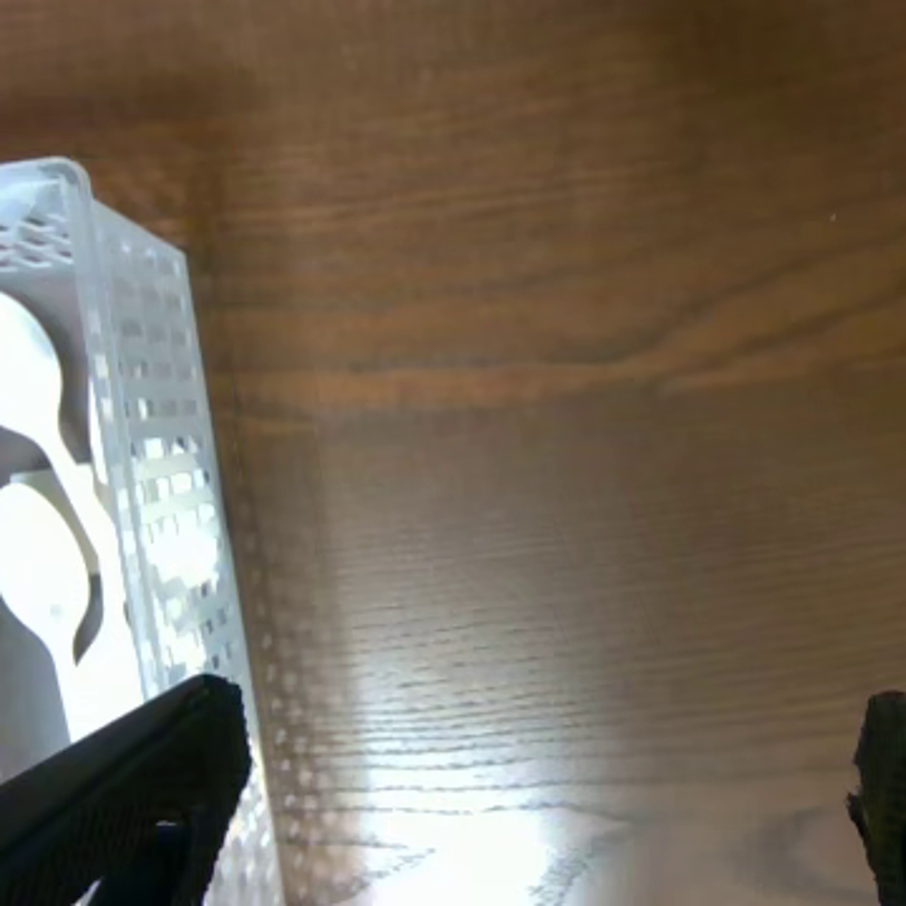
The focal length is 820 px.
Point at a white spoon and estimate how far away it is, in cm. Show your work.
Pixel: (36, 557)
Edge pixels: (22, 621), (87, 589)
Size in the image = √((87 - 22)² + (621 - 589)²) = 72 px
True size ≈ 3.0 cm
Depth = focal length · true size / size in the image = 820 · 3.0 / 72 = 34.2 cm
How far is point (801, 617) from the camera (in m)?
0.335
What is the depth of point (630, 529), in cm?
33.3
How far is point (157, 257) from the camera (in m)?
0.298
